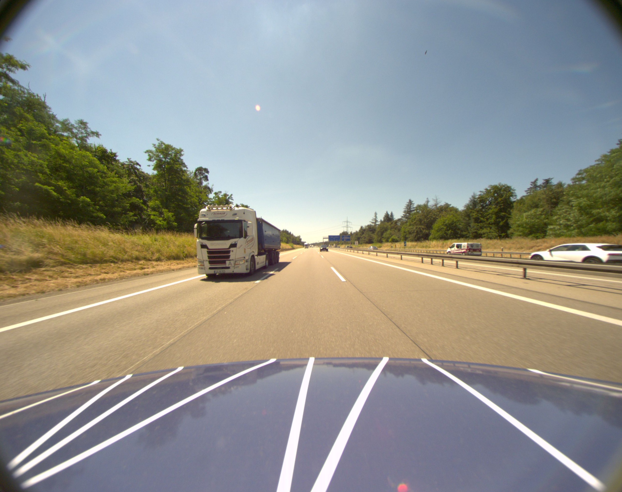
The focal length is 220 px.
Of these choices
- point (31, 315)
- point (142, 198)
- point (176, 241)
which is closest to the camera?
point (31, 315)

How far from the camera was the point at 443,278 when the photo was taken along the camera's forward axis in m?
9.91

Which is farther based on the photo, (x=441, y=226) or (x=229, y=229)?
(x=441, y=226)

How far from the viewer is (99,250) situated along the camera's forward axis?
13193 mm

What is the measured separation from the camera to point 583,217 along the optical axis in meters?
31.9

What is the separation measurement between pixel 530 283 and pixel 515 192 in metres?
67.7

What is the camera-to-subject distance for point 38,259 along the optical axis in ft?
32.2

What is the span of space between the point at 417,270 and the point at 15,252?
1972cm

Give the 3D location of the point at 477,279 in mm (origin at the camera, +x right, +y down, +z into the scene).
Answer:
(7167, 1363, 9447)

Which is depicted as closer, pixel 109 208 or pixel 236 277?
pixel 236 277

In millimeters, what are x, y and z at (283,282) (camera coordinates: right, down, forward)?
(-1294, 1547, 9813)

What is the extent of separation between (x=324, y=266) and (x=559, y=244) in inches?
1194

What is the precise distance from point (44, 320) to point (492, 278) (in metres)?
15.6

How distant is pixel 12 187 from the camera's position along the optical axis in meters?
14.7

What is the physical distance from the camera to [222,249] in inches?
422

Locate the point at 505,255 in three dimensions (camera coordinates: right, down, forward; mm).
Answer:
(28223, 968, 31849)

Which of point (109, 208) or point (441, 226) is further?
point (441, 226)

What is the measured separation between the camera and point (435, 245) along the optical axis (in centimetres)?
5312

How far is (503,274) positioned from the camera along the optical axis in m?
11.1

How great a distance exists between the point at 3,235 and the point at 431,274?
20360 mm

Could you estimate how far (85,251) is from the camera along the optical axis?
12.0 m

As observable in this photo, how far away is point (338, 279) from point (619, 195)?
37.1 m

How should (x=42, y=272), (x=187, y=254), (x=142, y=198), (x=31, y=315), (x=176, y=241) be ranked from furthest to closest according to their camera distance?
1. (x=142, y=198)
2. (x=176, y=241)
3. (x=187, y=254)
4. (x=42, y=272)
5. (x=31, y=315)
